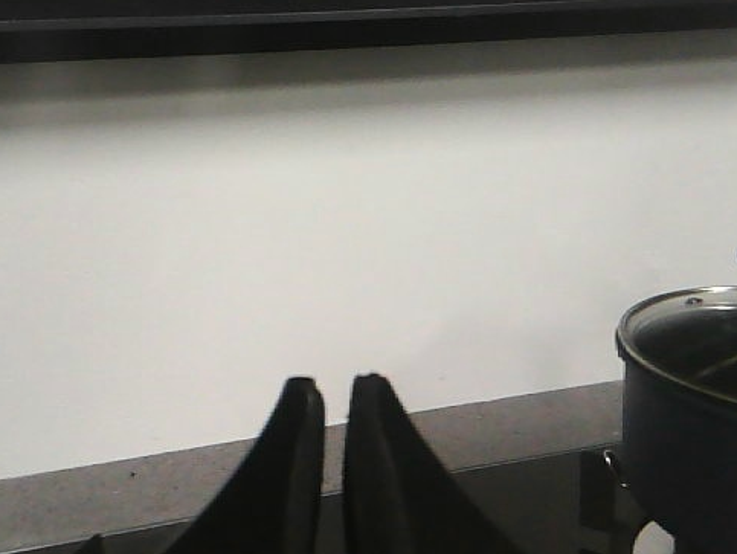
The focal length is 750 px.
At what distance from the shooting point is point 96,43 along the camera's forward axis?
42.3 cm

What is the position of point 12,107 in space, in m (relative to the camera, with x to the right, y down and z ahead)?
(-0.234, -0.111, 0.482)

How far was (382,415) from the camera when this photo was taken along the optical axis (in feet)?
0.30

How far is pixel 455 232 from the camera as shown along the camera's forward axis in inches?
23.90

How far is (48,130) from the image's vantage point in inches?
19.40

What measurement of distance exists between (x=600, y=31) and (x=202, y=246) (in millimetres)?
324

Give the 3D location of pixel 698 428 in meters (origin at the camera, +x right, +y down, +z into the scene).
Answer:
(0.146, 0.066, 0.351)

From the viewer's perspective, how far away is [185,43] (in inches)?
17.33

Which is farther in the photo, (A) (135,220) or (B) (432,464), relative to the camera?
(A) (135,220)

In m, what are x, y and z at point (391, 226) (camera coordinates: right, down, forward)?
(0.018, -0.040, 0.590)

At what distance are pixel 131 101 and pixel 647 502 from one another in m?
0.40

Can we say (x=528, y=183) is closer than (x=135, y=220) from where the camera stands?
No

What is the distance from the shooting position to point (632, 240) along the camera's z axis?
646mm

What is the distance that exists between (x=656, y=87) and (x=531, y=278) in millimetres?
183

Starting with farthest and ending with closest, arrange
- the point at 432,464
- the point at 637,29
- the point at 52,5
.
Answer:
the point at 637,29, the point at 52,5, the point at 432,464

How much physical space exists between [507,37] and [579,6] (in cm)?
5.2

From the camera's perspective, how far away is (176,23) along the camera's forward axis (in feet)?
1.41

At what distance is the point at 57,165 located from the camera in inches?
19.75

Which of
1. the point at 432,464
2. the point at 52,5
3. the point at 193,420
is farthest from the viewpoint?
the point at 193,420

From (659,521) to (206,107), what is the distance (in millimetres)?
373

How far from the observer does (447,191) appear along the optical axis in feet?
1.95

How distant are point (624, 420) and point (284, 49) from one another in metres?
0.29

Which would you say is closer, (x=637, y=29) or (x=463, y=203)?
(x=637, y=29)
